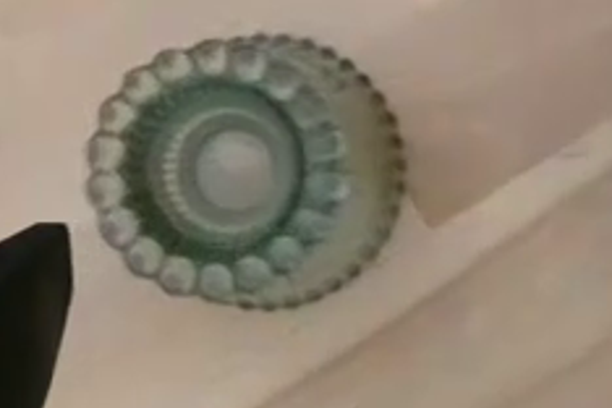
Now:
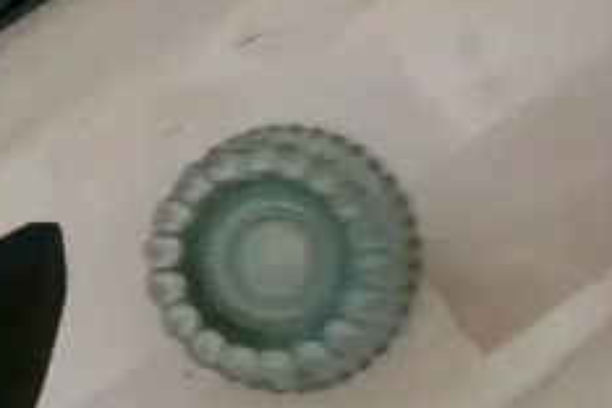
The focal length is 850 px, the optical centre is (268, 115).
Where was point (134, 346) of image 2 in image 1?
[76, 206]
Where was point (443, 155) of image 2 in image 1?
[400, 22]
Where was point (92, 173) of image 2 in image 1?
[38, 31]
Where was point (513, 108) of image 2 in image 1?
out of view
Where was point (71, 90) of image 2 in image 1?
out of view
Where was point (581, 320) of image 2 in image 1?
[534, 195]
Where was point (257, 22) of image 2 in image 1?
out of view
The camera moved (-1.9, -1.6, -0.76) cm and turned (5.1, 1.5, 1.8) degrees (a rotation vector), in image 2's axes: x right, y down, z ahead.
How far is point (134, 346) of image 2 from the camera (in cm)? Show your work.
In image 1: (76, 206)
Lens distortion: small
With the camera's turn undone = (76, 206) rotated by (-5.1, -1.5, -1.8) degrees = (54, 291)
Shift in x = 54 − 134 = -80 px
Pixels from centre = 54 − 268 = -214 px
Depth = (focal length × move right − pixels from centre × move ahead) ÷ shift = (850 × (-1.9) − (-214) × (-0.76)) ÷ (-80) = (-1615 − 162.64) ÷ (-80) = -1777.64 ÷ (-80) = 22.2 cm
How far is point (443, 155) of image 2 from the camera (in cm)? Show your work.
In image 1: (400, 22)
Lens distortion: small
With the camera's turn undone = (400, 22) rotated by (-5.1, -1.5, -1.8) degrees = (375, 95)
Shift in x = 375 − 443 = -68 px
Pixels from centre = 375 − 268 = 107 px
Depth = (focal length × move right − pixels from centre × move ahead) ÷ shift = (850 × (-1.9) − 107 × (-0.76)) ÷ (-68) = (-1615 − (-81.32)) ÷ (-68) = -1533.68 ÷ (-68) = 22.6 cm
